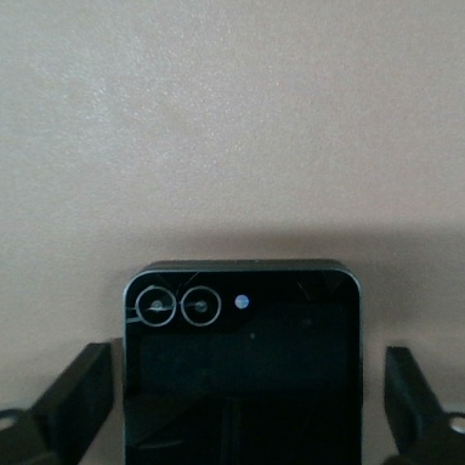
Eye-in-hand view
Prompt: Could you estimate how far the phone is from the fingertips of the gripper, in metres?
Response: 0.030

